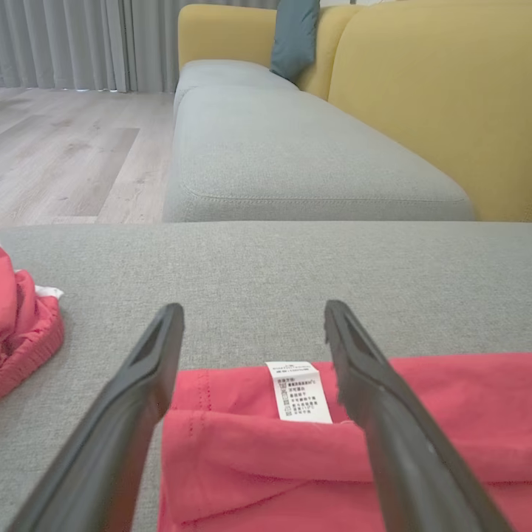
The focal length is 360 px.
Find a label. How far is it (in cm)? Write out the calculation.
Pixel: (298, 392)
Edge pixels: (275, 398), (322, 386)
Size in pixels = sqrt((322 - 275)**2 + (398 - 386)**2) = 49 px
True size ~ 2.5 cm
Depth = focal length * true size / size in pixels = 360 * 2.5 / 49 = 18.4 cm
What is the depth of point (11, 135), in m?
1.900
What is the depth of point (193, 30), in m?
2.397
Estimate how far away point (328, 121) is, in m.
0.945
